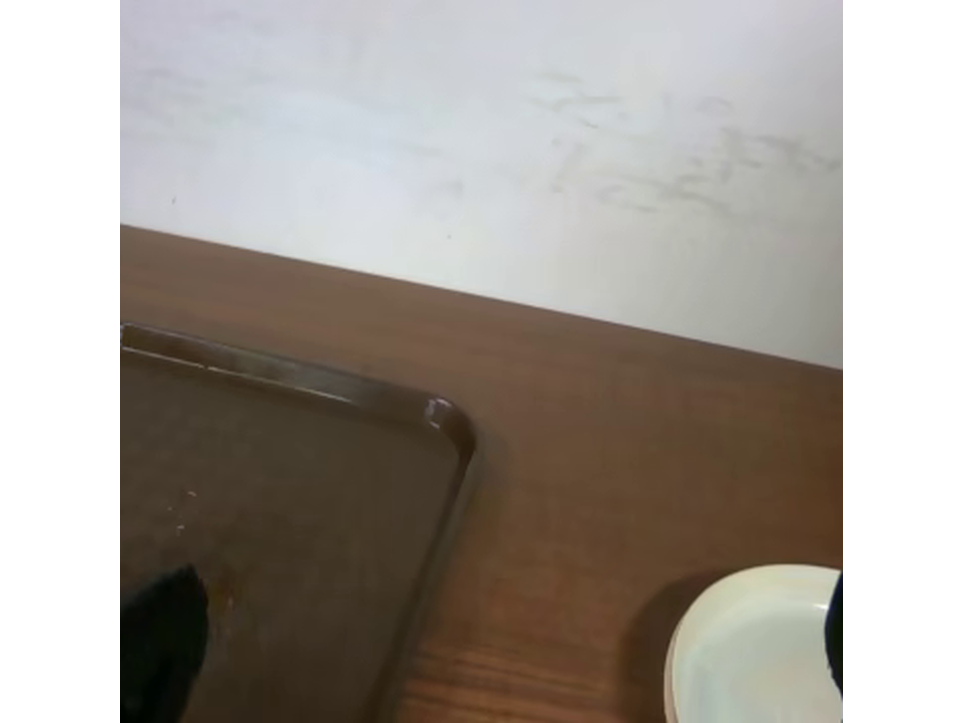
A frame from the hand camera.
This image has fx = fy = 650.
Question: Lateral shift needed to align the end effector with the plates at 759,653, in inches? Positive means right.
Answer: 4.6

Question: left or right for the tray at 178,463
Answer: left

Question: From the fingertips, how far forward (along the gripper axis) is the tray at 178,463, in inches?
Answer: 9.1

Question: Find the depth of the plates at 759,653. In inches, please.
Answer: 12.2

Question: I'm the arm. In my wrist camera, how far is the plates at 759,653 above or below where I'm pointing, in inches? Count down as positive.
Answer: 7.3

